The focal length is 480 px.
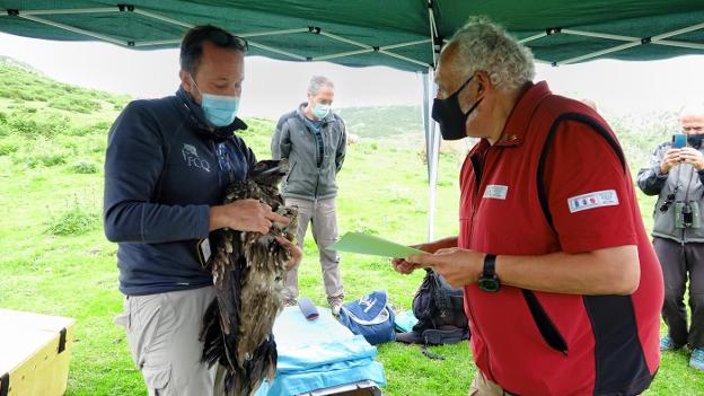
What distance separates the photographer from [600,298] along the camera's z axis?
1.43 meters

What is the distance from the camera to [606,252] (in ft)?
4.29

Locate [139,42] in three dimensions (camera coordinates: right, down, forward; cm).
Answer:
(-165, -121, 372)

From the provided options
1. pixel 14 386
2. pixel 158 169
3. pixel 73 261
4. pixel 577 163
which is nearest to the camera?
pixel 577 163

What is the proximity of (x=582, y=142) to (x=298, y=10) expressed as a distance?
97.3 inches

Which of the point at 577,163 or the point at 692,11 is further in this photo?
the point at 692,11

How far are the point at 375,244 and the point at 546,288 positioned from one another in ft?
1.70

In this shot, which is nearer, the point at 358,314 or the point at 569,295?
the point at 569,295

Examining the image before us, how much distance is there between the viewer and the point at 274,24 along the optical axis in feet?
11.9

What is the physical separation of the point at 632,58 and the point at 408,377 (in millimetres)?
3404

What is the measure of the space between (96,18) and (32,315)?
2168 mm

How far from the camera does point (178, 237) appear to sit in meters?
1.70

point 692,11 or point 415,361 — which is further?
point 415,361

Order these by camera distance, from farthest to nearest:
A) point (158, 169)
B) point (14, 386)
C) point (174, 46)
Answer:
point (174, 46), point (14, 386), point (158, 169)

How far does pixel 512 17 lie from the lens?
333 cm

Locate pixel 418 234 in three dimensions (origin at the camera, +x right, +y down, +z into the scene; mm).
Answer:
(1333, 729, 9656)

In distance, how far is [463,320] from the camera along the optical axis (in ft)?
16.4

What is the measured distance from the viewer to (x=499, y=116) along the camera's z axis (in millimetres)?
1675

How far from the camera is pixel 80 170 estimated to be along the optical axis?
11.8m

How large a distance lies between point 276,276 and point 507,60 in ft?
3.98

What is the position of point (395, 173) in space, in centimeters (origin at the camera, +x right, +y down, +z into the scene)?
(123, -70, 1353)

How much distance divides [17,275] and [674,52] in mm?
8652

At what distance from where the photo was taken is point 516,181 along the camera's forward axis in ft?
4.93
